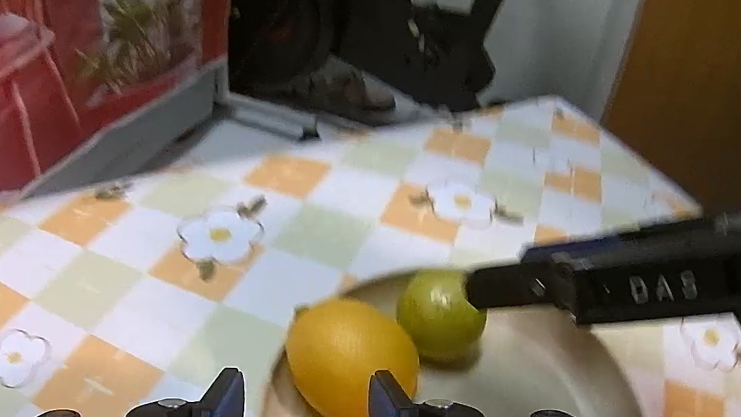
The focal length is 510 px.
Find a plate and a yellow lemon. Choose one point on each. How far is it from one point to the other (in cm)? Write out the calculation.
Plate: at (535, 361), depth ≈ 26.5 cm
Yellow lemon: at (338, 342), depth ≈ 21.6 cm
Difference across the image ≈ 11.9 cm
Depth difference = 26.5 - 21.6 = 4.9 cm
Total distance = sqrt(difference across the image^2 + depth difference^2) = sqrt(11.9^2 + 4.9^2) = 12.9 cm
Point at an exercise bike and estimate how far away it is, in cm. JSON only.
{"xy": [293, 19], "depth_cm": 117.3}
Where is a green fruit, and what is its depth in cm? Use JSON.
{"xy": [437, 315], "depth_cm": 24.7}
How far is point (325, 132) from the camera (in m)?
1.325
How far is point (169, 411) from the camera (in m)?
0.106
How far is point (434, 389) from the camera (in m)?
0.255
